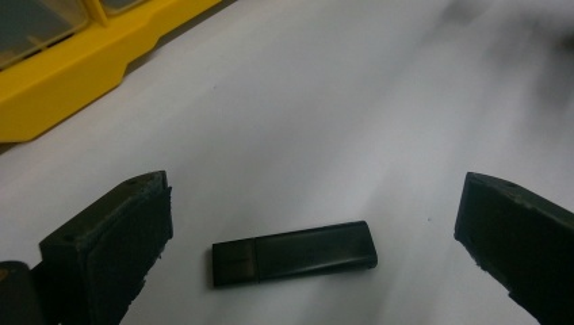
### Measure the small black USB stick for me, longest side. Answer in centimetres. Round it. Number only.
6

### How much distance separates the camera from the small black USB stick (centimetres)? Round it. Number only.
11

